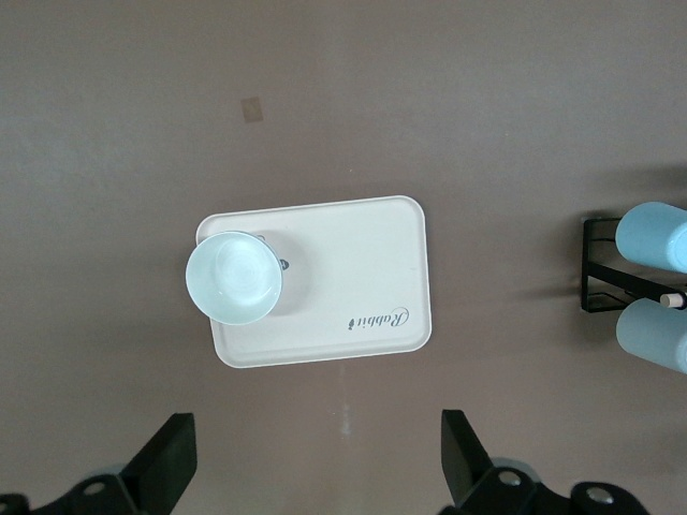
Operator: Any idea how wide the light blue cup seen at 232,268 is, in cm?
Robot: Around 11.8 cm
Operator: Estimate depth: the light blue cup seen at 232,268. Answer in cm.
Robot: Around 55.2 cm
